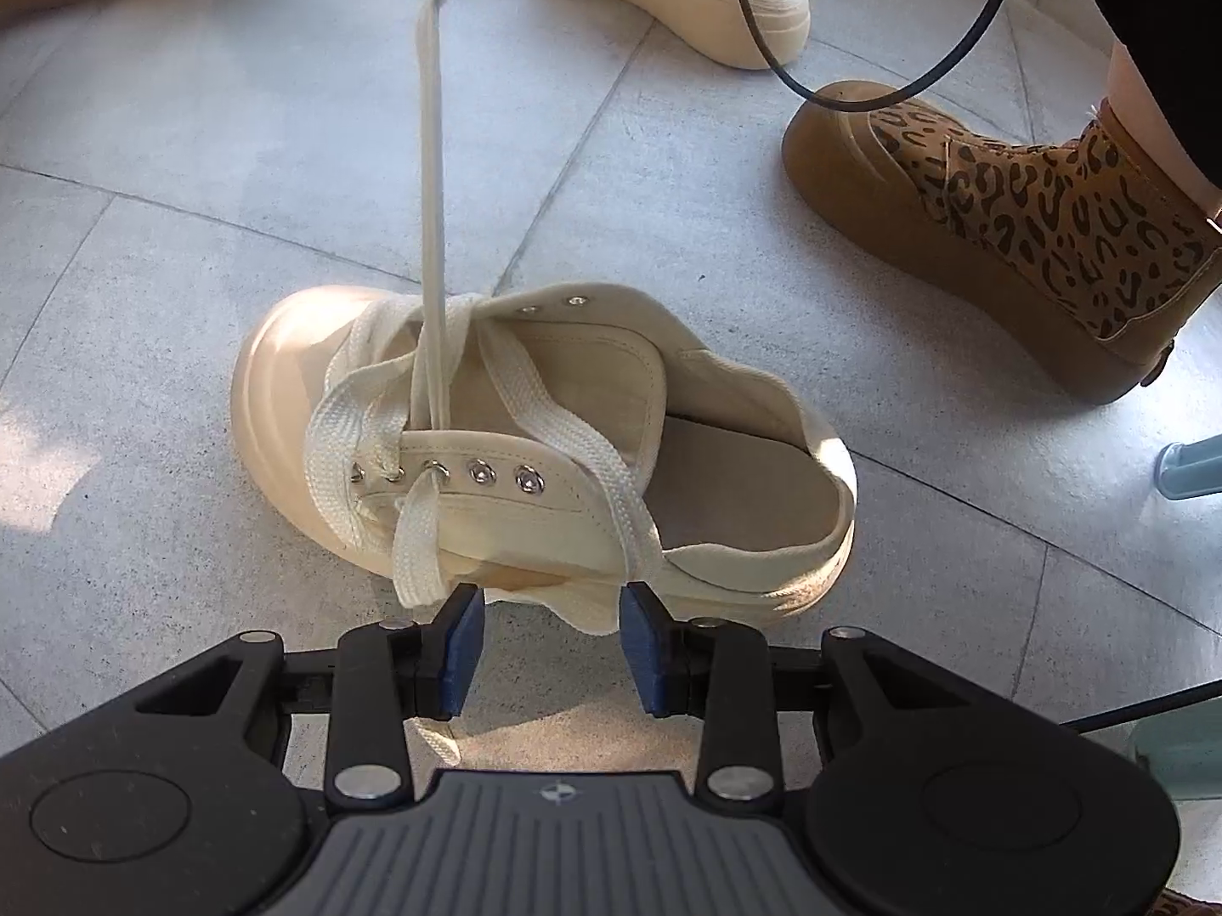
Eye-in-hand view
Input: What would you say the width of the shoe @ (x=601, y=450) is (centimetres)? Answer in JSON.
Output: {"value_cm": 10.0}
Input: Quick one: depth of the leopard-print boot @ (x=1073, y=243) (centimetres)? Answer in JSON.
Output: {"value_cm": 21.0}
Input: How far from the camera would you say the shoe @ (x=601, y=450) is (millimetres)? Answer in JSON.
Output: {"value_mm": 179}
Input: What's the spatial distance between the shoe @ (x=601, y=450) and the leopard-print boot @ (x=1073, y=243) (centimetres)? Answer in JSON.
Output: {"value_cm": 25.0}
